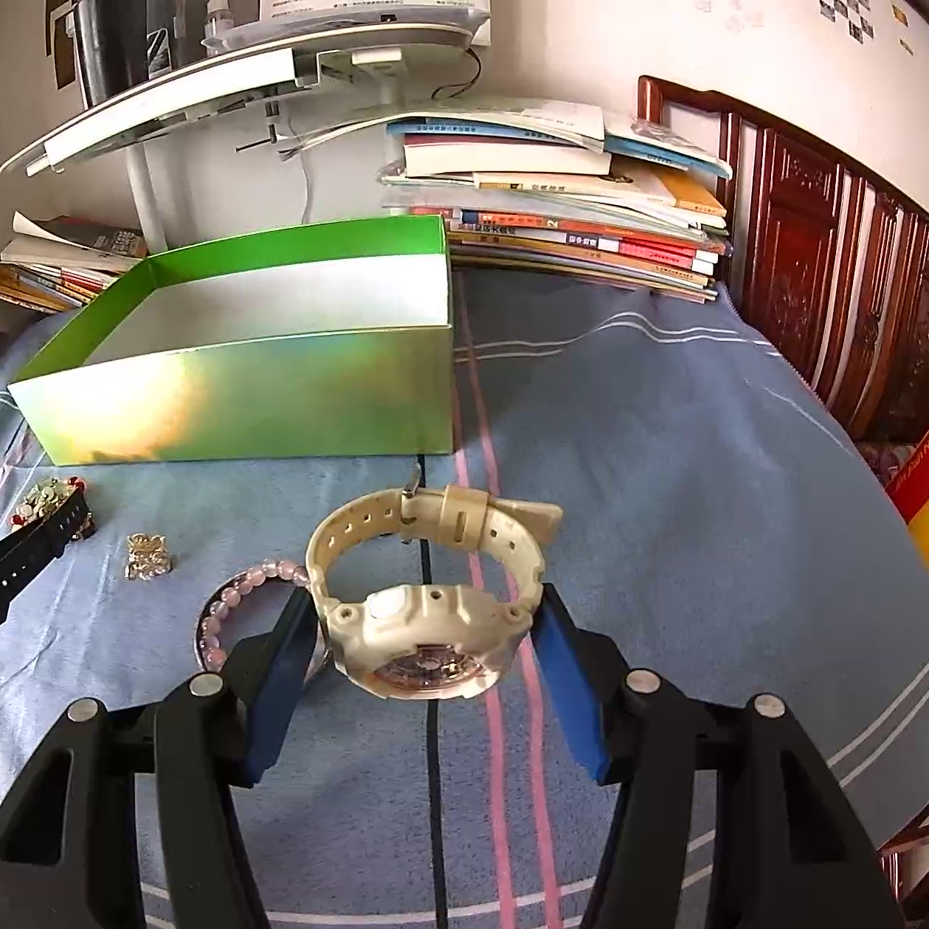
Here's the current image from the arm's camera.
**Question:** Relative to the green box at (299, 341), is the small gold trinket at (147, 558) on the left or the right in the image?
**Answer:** left

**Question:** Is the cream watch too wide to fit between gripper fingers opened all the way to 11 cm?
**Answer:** no

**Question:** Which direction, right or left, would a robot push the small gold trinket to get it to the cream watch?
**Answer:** right

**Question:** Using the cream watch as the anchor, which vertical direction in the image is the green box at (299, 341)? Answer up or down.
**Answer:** up

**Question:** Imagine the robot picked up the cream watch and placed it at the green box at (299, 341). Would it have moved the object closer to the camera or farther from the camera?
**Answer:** farther

